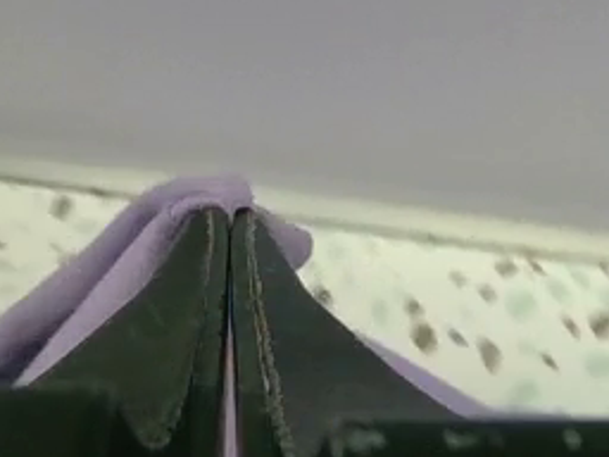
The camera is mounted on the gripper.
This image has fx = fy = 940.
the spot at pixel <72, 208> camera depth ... 67.8 cm.
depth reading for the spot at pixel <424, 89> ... 56.9 cm.
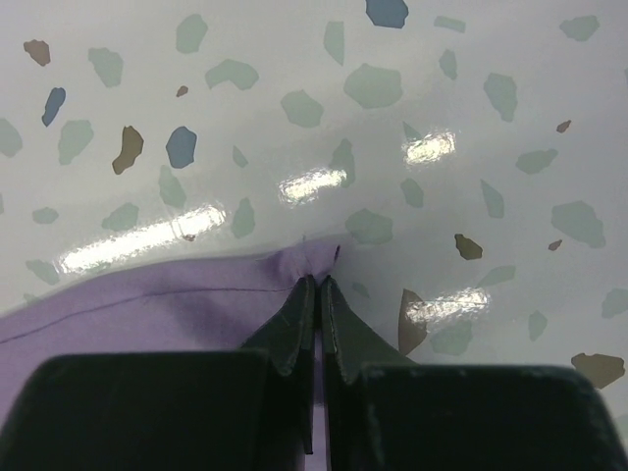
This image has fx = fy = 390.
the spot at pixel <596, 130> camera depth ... 13.1 cm.
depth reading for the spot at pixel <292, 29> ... 13.5 cm.
